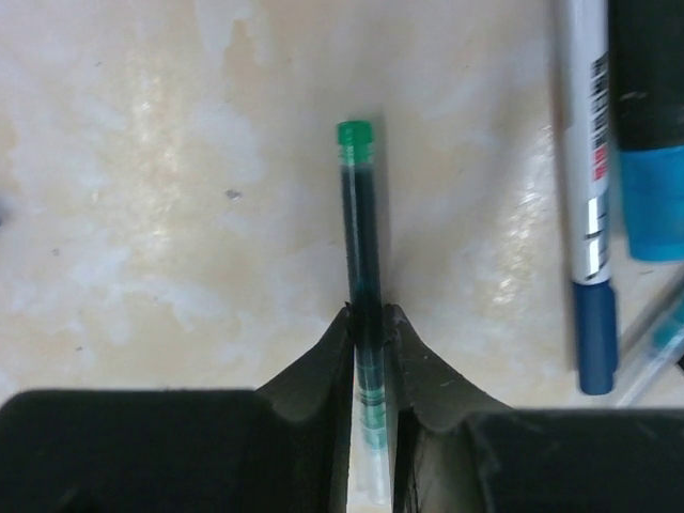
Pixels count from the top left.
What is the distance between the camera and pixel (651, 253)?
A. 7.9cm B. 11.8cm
B
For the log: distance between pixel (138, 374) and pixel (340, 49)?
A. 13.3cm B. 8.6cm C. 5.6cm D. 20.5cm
A
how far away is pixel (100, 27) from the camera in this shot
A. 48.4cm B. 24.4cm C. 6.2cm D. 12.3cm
D
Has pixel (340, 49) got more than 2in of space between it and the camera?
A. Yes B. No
A
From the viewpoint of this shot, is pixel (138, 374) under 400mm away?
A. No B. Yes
B
